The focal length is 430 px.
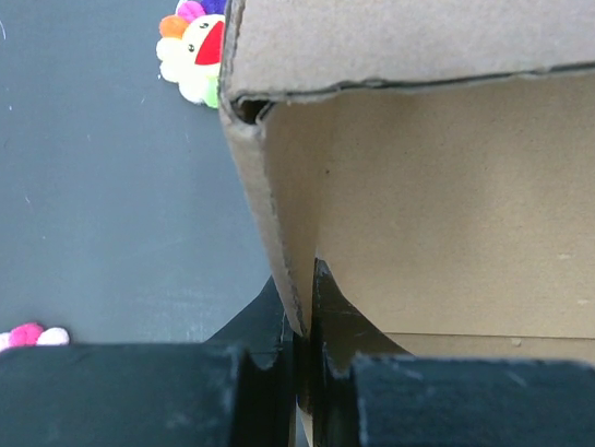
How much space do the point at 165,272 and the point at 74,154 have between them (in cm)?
9.9

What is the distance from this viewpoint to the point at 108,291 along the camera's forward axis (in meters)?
0.242

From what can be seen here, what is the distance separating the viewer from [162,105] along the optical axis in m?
0.263

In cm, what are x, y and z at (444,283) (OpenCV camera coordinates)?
(6.9, 2.8, 19.9)

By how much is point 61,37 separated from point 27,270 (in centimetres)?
15.8

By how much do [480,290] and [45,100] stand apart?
0.939 feet

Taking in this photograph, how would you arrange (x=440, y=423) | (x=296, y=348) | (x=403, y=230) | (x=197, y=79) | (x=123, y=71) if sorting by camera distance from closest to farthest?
1. (x=440, y=423)
2. (x=296, y=348)
3. (x=403, y=230)
4. (x=197, y=79)
5. (x=123, y=71)

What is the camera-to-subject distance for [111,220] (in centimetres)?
25.1

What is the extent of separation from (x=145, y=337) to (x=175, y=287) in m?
0.030

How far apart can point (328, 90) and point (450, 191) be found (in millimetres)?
138

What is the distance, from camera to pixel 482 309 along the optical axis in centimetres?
20.2

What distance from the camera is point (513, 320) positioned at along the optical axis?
0.663 feet

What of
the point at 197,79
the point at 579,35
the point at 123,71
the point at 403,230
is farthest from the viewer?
the point at 123,71

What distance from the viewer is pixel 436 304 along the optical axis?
204mm

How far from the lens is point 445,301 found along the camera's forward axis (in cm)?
20.3

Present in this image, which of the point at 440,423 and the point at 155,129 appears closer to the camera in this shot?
the point at 440,423

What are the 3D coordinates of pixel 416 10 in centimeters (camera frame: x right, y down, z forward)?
(1.7, -3.0, 6.0)

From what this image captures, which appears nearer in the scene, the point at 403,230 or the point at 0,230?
the point at 403,230

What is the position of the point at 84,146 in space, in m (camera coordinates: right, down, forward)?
(-0.133, -0.048, 0.265)

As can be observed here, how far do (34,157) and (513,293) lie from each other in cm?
28.7

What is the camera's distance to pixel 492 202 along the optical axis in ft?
0.586

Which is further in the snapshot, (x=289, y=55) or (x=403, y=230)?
(x=403, y=230)

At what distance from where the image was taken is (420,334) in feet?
0.692
